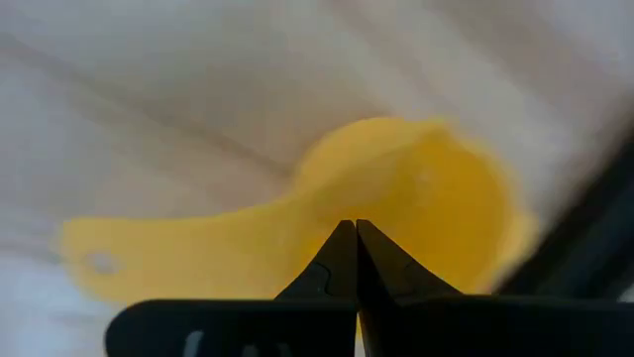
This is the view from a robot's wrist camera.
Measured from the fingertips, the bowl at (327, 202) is 4.2 cm away.
